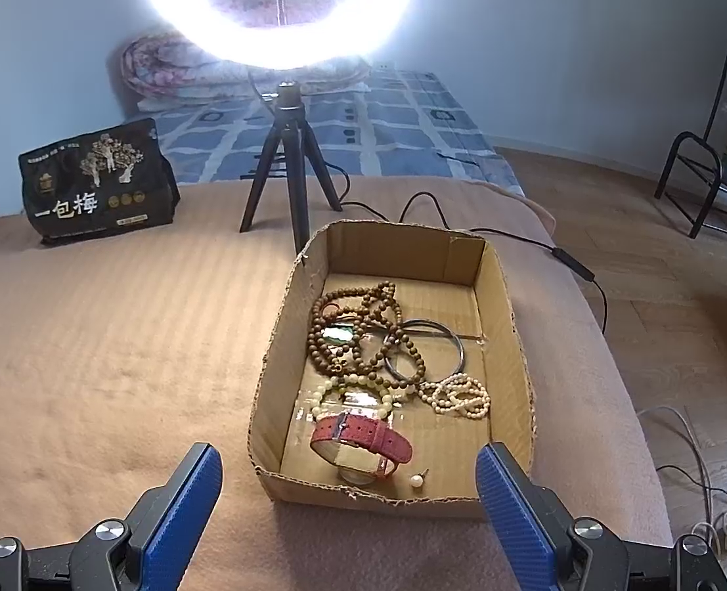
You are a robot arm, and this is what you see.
Q1. Tell which is farther away: the red-strapped watch @ (x=361, y=437) or the shallow cardboard box @ (x=509, y=325).
A1. the shallow cardboard box

Q2. Where along the depth axis is the black printed bag @ (x=95, y=187), counting from the camera, in centimetres?
A2. ~46.1 centimetres

Q3. How far is the small pearl stud @ (x=415, y=481) from me, looking through this camera, in centimetres?
A3. ~25.9 centimetres

Q4. Camera-to-black tripod @ (x=296, y=178) range, in centimetres?
A4. ~41.4 centimetres

Q5. Looking at this photo, what's the depth of the point at (x=512, y=460), in centimetres?
A5. ~10.1 centimetres

Q6. How much distance separates the camera from the point at (x=626, y=73), in centimetres?
A6. ~133.0 centimetres

Q7. For the point at (x=282, y=420) and the point at (x=592, y=144), whose distance to the camera is larger?
A7. the point at (x=592, y=144)

